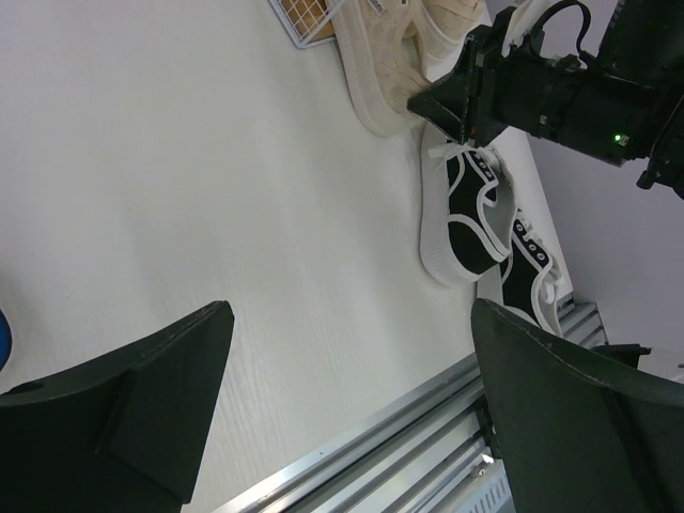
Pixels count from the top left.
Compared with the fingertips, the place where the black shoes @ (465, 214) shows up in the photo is higher.
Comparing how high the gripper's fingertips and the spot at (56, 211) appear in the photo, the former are lower.
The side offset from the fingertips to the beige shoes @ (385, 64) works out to 3.6 cm right.
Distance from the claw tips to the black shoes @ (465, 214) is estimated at 32.2 cm.
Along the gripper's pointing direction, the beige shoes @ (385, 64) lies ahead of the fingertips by 36.4 cm.
